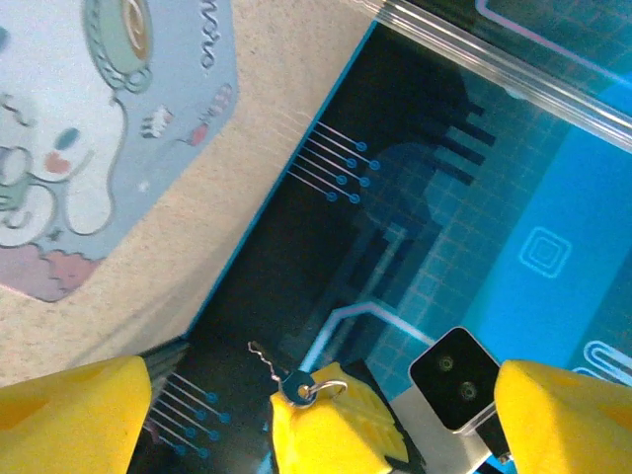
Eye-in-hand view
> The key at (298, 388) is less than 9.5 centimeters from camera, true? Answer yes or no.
No.
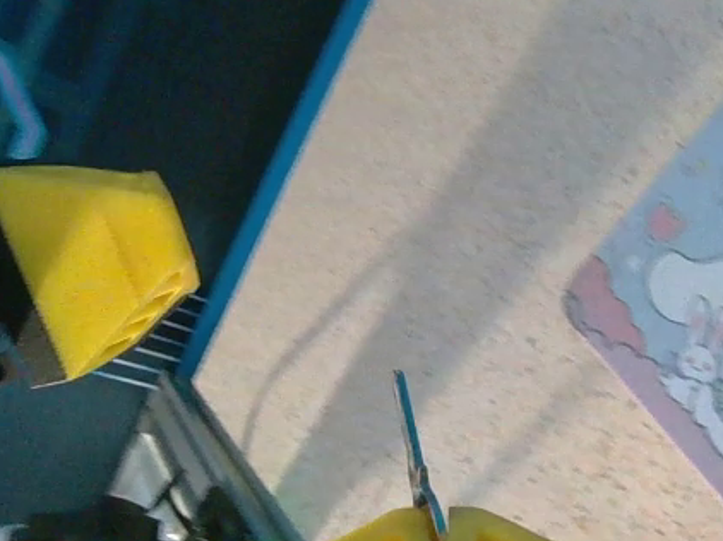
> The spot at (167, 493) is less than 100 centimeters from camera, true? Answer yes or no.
Yes.
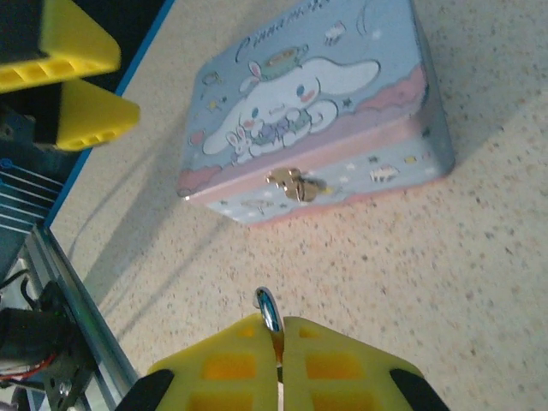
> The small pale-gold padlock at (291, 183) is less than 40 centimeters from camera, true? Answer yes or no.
Yes.
